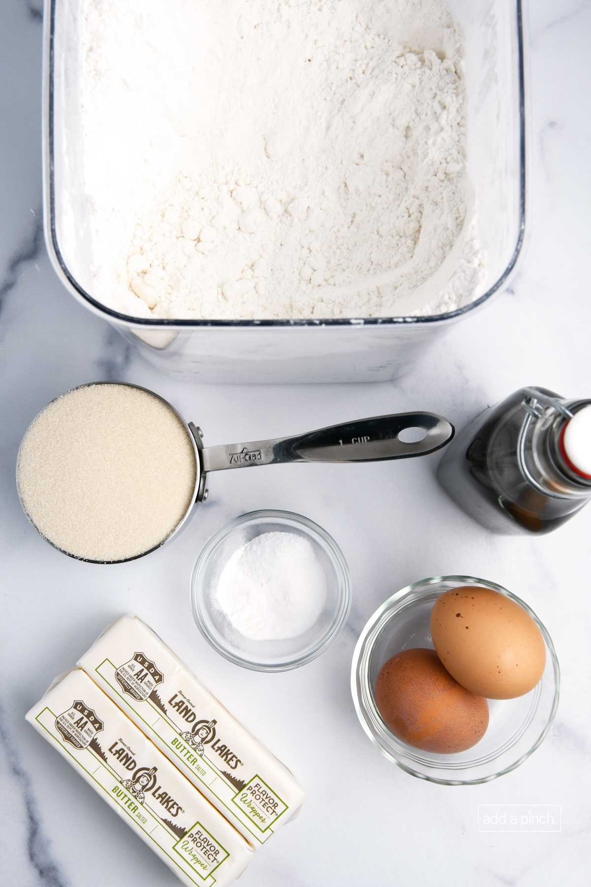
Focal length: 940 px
**Question:** The brown egg at pixel (487, 642) — depth? Round it.
**Answer:** roughly 0.40 m

**Question:** how far away is the stick of butter at pixel (193, 729) from the metal measuring cup at pixel (303, 450)
Round it.
**Answer:** roughly 0.14 m

**Question:** How far from the camera would you say the stick of butter at pixel (193, 729) is? Round it.
**Answer:** roughly 0.44 m

**Question:** Along the viewing direction, how far away is the glass bowl with eggs at pixel (455, 680)? Round it.
**Answer:** roughly 0.42 m

